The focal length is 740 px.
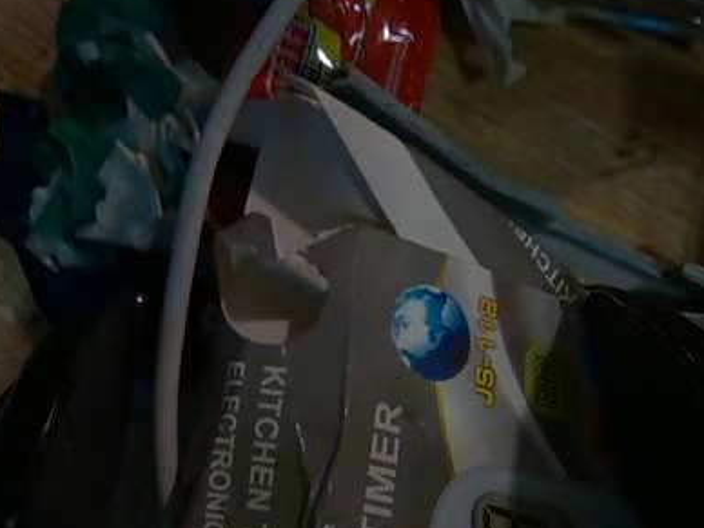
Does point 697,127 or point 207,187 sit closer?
point 207,187

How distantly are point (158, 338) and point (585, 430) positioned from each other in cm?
5.9

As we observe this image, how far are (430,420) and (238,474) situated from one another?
0.025m

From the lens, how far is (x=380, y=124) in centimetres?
11.0

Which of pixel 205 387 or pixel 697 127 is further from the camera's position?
pixel 697 127

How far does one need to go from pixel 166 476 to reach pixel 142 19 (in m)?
0.059

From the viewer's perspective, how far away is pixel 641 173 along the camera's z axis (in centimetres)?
13.1

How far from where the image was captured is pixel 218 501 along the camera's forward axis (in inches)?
3.31

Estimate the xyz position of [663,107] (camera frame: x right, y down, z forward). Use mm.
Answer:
(56, -28, 133)

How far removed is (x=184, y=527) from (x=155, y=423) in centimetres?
1.4

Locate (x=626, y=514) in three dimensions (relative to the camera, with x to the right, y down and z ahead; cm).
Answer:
(3.4, 3.1, 9.6)

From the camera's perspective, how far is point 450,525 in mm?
89

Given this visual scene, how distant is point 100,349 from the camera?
8.8 centimetres

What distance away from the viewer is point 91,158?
0.306ft

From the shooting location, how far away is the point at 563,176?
0.424ft

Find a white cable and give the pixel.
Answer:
(238, 82)

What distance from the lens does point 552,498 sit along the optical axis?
9.5cm
